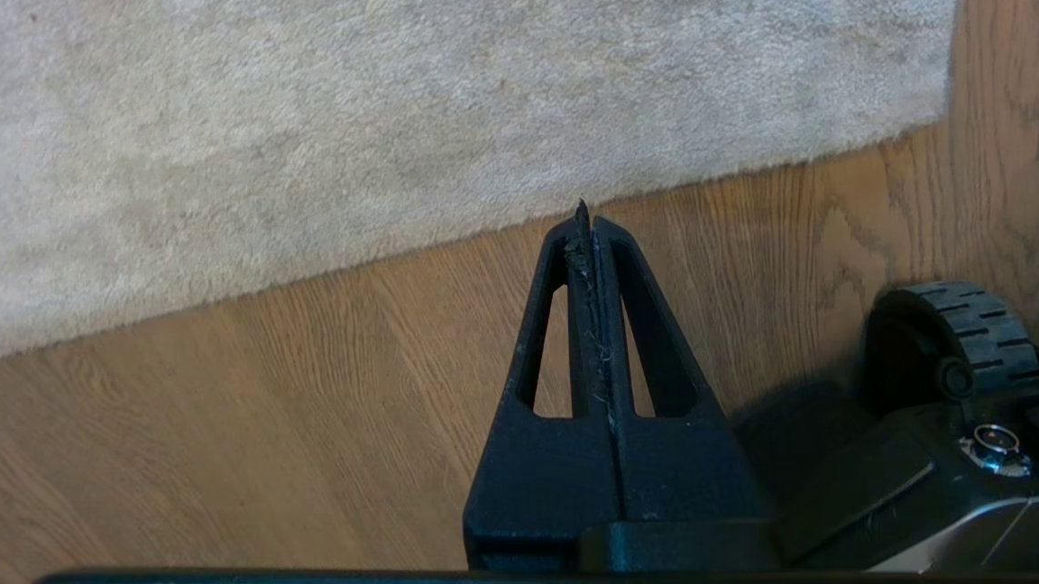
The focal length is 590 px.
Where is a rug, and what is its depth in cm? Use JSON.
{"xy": [270, 109], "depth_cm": 42.1}
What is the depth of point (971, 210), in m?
0.502
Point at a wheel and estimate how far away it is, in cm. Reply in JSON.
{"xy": [947, 339], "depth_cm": 44.2}
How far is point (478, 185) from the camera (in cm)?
45.6
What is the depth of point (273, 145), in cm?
43.2
